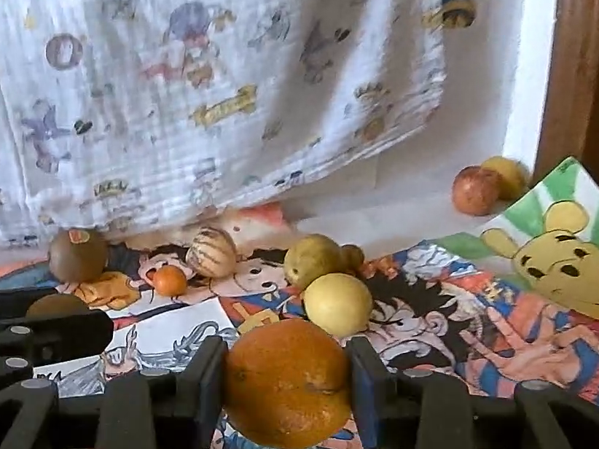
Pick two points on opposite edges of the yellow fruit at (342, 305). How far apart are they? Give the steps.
Real size ≈ 6.2 cm
Edge pixels: (310, 284), (368, 322)
Size in pixels = sqrt((368 - 310)^2 + (322 - 284)^2) = 69 px
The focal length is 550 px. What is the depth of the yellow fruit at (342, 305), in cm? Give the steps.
Depth = focal length * real size / size in pixels = 550 * 6.2 / 69 = 49.4 cm
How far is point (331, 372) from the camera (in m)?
0.120
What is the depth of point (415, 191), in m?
0.726
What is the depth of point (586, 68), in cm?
59.6
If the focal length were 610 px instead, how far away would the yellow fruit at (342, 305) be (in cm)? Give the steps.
Depth = focal length * real size / size in pixels = 610 * 6.2 / 69 = 54.8 cm
